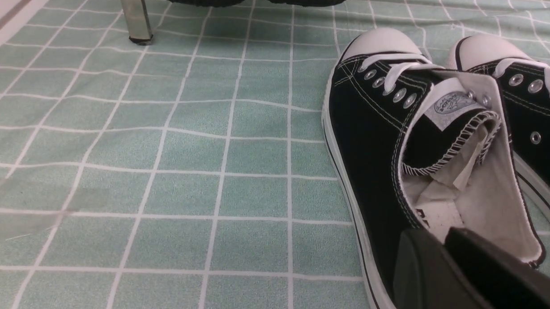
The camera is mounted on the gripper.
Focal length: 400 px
Hey, which is nearer the camera, the surface at 422,177 or the surface at 204,14? Tell me briefly. Answer: The surface at 422,177, by the look of it.
Determine the distance from the surface at 148,267 to the surface at 520,99. Tell me briefly. Answer: 27.7 cm
What depth would a depth sensor at the camera report for the surface at 494,178? Tell me briefly. Answer: 21.7 cm or so.
